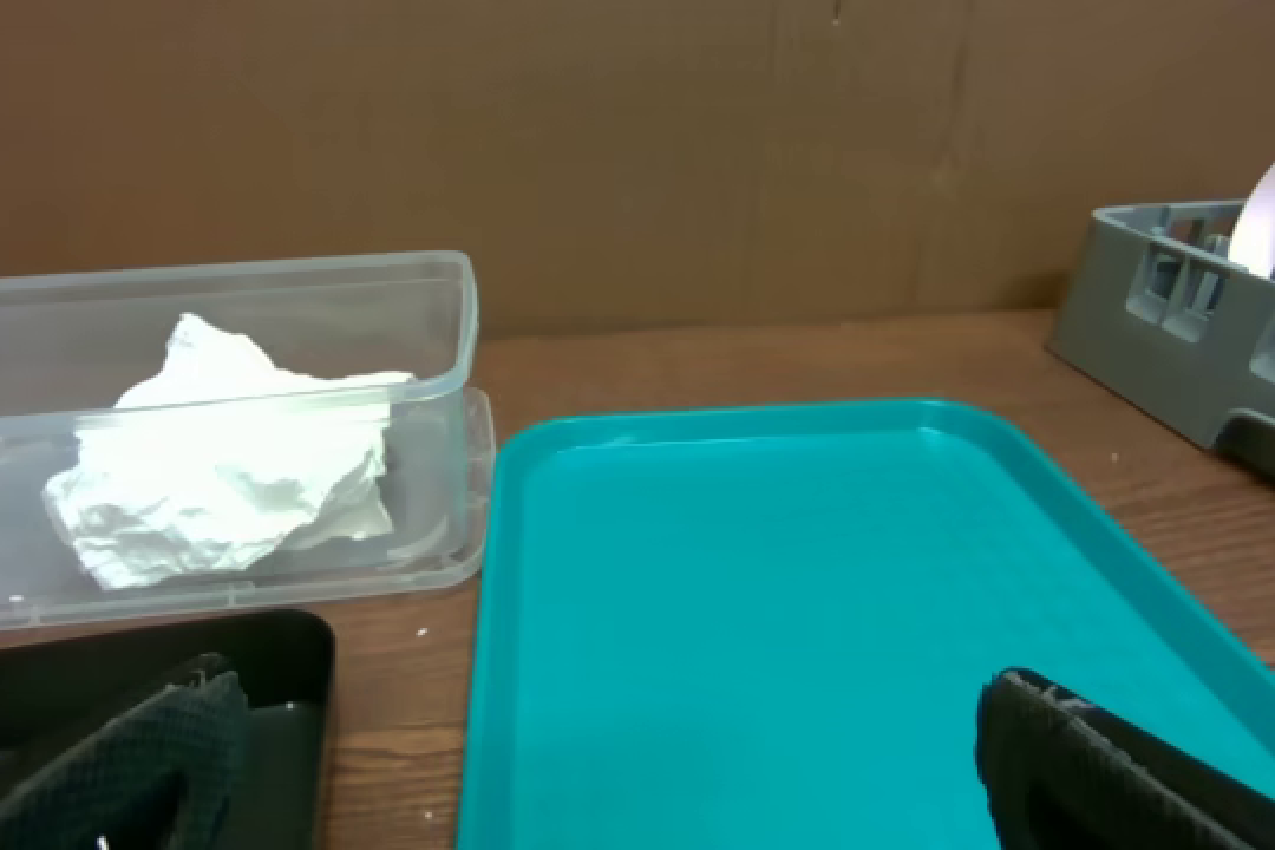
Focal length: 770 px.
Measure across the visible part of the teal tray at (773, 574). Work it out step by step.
True size ≈ 30.4 cm
Edge pixels: (480, 625), (1219, 625)
Size in the image = 1219 − 480 = 739 px
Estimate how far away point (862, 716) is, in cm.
29.1
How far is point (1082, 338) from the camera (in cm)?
54.8
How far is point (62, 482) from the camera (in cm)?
32.2
